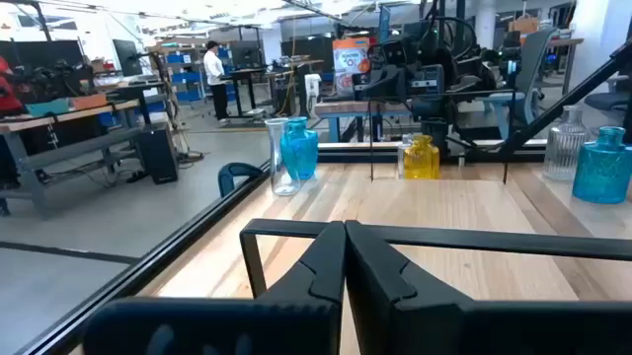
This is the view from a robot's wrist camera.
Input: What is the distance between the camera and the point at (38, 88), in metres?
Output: Depth: 2.847 metres.
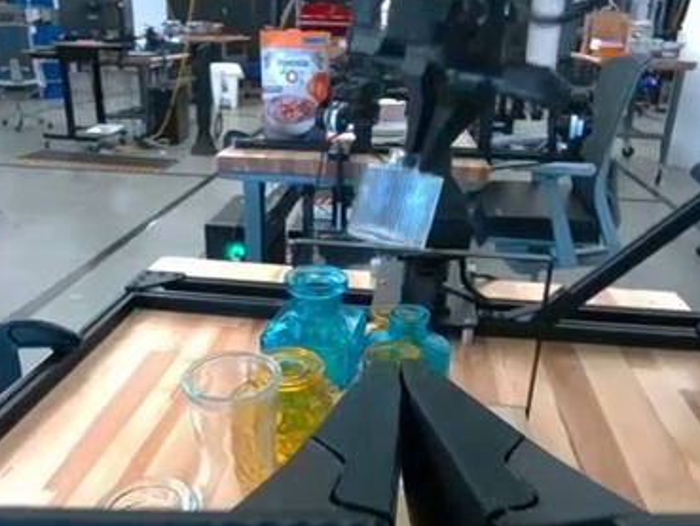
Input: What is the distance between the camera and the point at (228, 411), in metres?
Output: Depth: 0.274 metres.
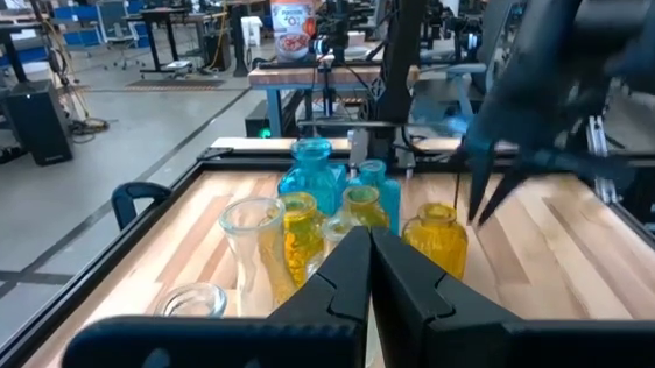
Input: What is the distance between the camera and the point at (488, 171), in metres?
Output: Depth: 0.338 metres.
